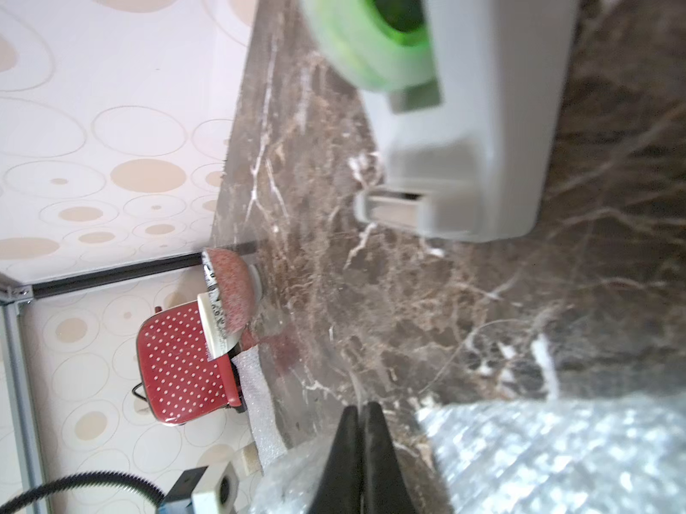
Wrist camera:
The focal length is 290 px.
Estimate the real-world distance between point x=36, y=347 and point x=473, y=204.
1006mm
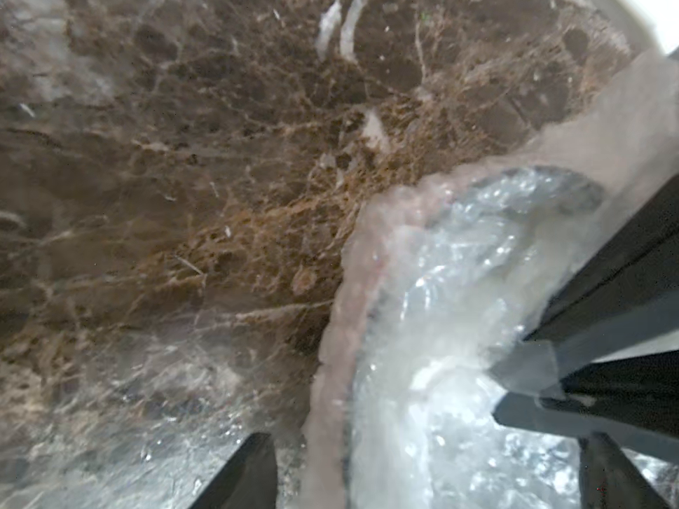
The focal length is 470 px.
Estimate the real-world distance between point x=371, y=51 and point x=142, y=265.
95mm
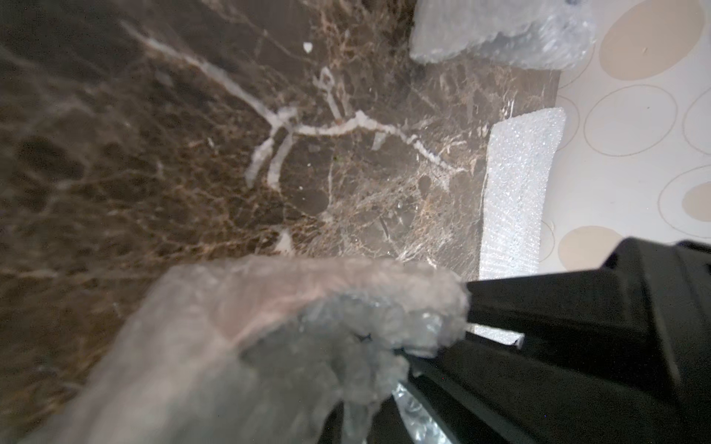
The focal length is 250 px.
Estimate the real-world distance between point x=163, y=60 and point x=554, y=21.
160mm
